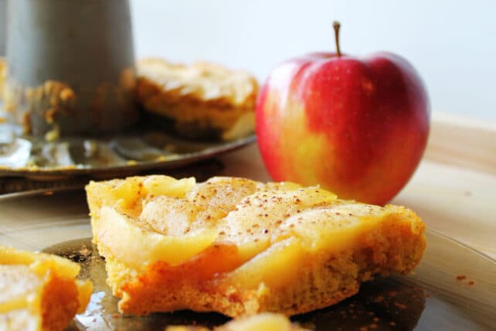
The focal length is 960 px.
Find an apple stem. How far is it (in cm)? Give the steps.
Position in the image: (337, 35)
Opposite edges: (335, 21), (338, 56)
Span in the image = √((338 - 335)² + (56 - 21)²) = 35 px
Physical span ≈ 1.5 cm
Distance from the camera = focal length × physical span / span in the image = 960 × 1.5 / 35 = 41.1 cm
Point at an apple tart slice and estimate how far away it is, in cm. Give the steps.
Position in the image: (243, 245)
Opposite edges: (95, 240), (424, 247)
Span in the image = √((424 - 95)² + (247 - 240)²) = 329 px
Physical span ≈ 10.9 cm
Distance from the camera = focal length × physical span / span in the image = 960 × 10.9 / 329 = 31.8 cm
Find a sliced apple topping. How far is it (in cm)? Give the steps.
Position in the image: (147, 241)
Opposite edges: (93, 230), (204, 249)
Span in the image = √((204 - 93)² + (249 - 230)²) = 113 px
Physical span ≈ 3.6 cm
Distance from the camera = focal length × physical span / span in the image = 960 × 3.6 / 113 = 30.6 cm
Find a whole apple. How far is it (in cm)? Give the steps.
Position in the image: (344, 124)
Opposite edges: (256, 116), (428, 130)
Span in the image = √((428 - 256)² + (130 - 116)²) = 173 px
Physical span ≈ 7.3 cm
Distance from the camera = focal length × physical span / span in the image = 960 × 7.3 / 173 = 40.5 cm
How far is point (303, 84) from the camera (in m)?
0.407
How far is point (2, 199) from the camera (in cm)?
37.4
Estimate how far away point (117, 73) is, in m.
0.511
